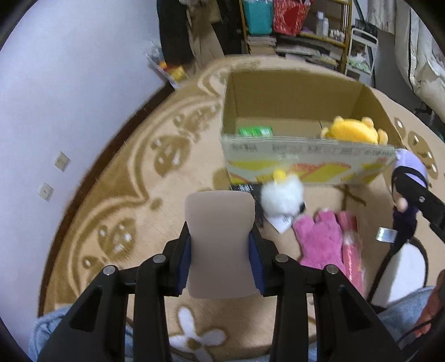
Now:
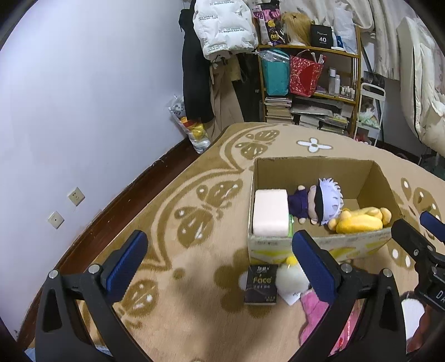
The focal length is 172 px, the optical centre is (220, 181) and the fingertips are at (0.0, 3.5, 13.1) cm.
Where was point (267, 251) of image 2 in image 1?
[247, 162]
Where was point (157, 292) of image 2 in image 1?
[135, 230]
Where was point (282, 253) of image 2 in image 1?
[265, 165]
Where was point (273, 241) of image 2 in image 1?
[251, 143]
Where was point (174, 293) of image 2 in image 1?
[152, 226]
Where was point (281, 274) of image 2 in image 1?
[267, 192]
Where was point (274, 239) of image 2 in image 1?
[252, 141]
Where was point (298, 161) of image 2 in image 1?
[277, 74]
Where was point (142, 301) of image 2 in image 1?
[120, 242]
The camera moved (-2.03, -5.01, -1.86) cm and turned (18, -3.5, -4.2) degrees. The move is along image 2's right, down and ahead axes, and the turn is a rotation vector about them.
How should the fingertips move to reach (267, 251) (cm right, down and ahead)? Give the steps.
Match in image 1: (247, 162)
Lens distortion: too large to triangulate
Depth by eye ≈ 20.6 cm
Right of the camera ≈ 6.2 cm
Down from the camera ≈ 9.1 cm
From the fingertips = (right, down, depth) − fingertips = (6.2, 9.1, 20.6) − (0.0, 3.5, 13.1) = (6.2, 5.6, 7.5) cm
If I closed now, would that point be between the fingertips? no
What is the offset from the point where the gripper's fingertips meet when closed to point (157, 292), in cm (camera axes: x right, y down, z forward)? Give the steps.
Match in image 1: (135, 230)
Lens distortion: too large to triangulate
Depth by eye ≈ 23.0 cm
Right of the camera ≈ -10.6 cm
Down from the camera ≈ 18.5 cm
From the fingertips = (right, down, depth) − fingertips = (-10.6, 18.5, 23.0) − (0.0, 3.5, 13.1) = (-10.6, 15.0, 9.9) cm
If I closed now, would that point be between the fingertips? no
